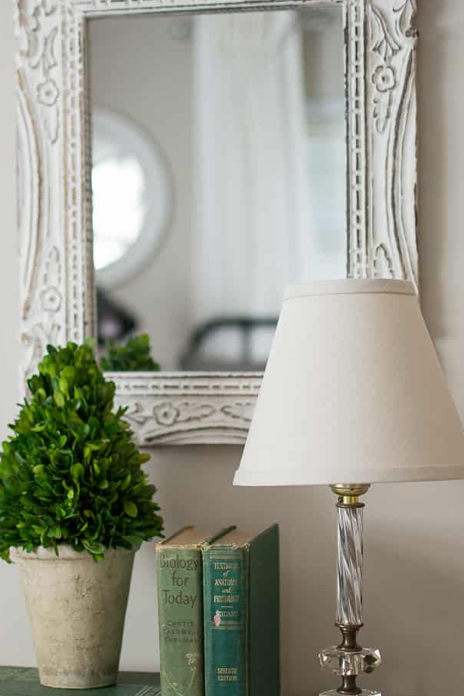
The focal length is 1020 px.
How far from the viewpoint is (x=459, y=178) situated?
4.68 ft

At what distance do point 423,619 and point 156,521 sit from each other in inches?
16.2

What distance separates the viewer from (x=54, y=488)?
48.1 inches

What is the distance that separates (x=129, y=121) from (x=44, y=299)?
11.3 inches

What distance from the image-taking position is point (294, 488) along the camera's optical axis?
4.78 feet

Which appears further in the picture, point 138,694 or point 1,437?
point 1,437

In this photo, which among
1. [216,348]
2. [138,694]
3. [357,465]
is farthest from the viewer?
[216,348]

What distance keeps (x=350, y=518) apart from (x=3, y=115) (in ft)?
2.65

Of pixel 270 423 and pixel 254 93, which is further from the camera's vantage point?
pixel 254 93

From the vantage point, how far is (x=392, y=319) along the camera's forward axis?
1.09 m

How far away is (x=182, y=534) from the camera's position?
1.27 metres

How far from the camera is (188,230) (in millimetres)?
1458

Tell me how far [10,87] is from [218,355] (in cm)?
51

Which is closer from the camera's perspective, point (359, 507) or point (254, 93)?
point (359, 507)

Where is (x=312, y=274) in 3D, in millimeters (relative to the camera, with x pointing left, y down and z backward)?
(-112, -103, -1433)

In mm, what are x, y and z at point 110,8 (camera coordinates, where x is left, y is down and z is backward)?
(174, -487, -1468)

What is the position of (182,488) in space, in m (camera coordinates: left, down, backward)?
(0.07, 0.20, -1.47)

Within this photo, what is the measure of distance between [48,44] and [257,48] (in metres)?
0.31

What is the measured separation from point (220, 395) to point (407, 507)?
1.00 ft

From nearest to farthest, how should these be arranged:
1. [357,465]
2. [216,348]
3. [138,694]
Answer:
1. [357,465]
2. [138,694]
3. [216,348]

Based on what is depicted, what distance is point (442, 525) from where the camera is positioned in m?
1.42

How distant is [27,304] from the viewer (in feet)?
4.88

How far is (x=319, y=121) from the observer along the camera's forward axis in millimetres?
1436
